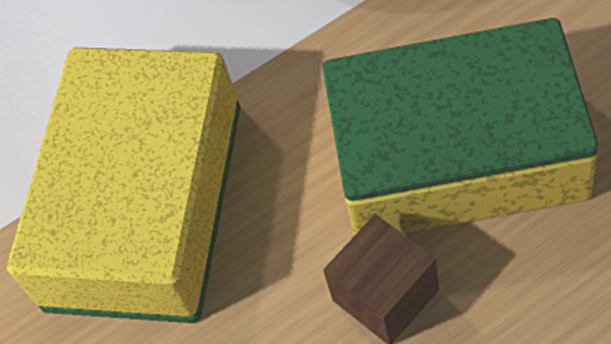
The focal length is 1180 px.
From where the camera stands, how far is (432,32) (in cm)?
48.1

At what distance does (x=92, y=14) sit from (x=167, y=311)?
0.15 meters

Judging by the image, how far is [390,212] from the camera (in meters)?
0.42

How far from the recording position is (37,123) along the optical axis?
48.6 cm

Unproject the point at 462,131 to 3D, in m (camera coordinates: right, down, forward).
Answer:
(0.055, -0.014, 0.411)

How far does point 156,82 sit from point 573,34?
16.7cm

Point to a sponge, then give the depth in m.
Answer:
[461, 127], 0.412 m

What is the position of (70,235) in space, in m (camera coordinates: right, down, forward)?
(-0.081, 0.022, 0.413)

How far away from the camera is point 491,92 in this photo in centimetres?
41.7

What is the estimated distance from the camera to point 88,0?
1.685 feet

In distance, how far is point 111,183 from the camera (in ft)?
1.38

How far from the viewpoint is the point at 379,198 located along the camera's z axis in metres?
0.41

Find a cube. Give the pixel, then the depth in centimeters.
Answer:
(382, 279), 40.2 centimeters

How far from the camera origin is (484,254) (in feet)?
1.41
